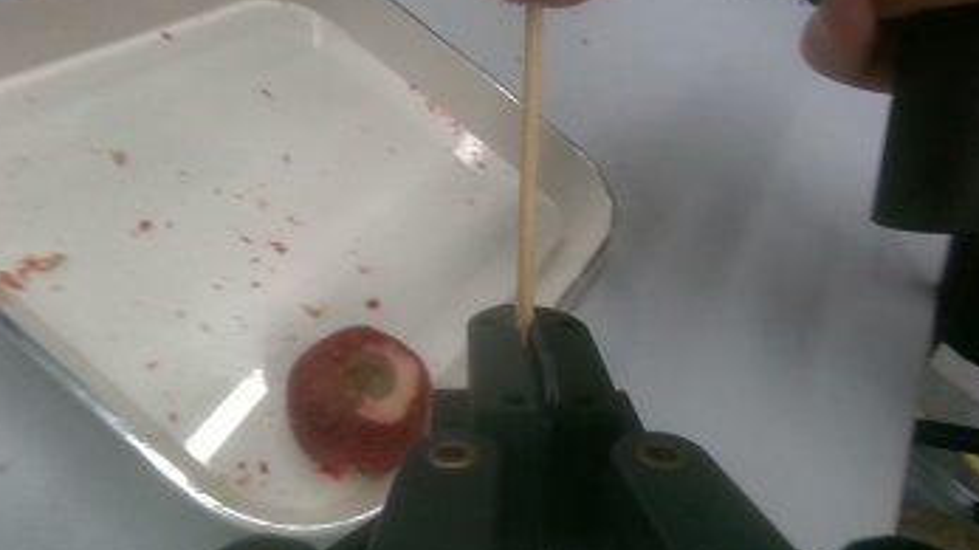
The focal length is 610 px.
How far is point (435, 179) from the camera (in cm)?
19.0
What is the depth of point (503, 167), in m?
0.205
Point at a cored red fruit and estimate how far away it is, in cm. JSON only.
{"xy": [359, 376], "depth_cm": 12.4}
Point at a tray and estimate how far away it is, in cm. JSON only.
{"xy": [196, 165], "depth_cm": 15.9}
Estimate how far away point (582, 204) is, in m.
0.196
